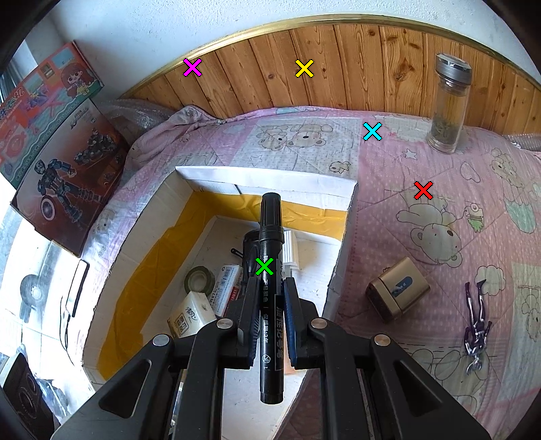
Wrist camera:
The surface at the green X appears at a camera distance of 12.0 centimetres.
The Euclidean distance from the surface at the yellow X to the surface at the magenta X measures 28.6 centimetres.
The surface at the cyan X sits 34.3 centimetres from the camera.
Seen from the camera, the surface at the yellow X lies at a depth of 34.7 centimetres.
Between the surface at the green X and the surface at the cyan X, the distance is 37.1 centimetres.
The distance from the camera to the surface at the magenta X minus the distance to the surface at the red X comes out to 13.6 centimetres.
